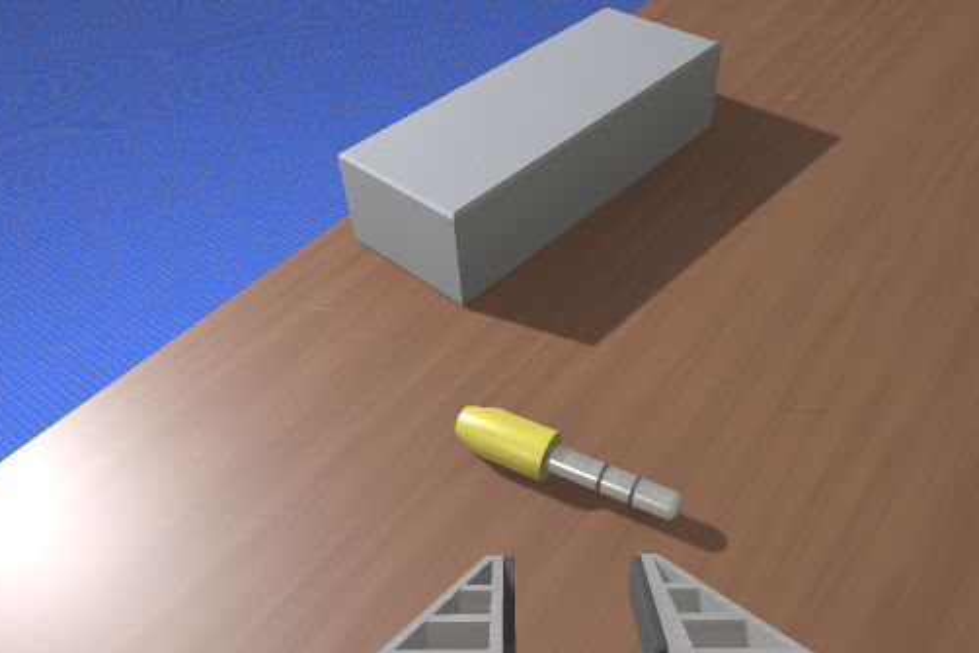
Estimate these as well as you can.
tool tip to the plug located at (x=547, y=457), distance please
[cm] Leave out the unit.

5

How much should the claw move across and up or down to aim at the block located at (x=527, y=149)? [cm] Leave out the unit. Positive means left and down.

(+1, -6)

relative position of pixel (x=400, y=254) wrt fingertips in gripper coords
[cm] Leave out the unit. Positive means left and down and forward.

(+4, -3, +12)

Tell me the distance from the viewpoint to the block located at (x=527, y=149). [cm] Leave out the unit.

23

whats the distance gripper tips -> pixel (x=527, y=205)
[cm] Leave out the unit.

12

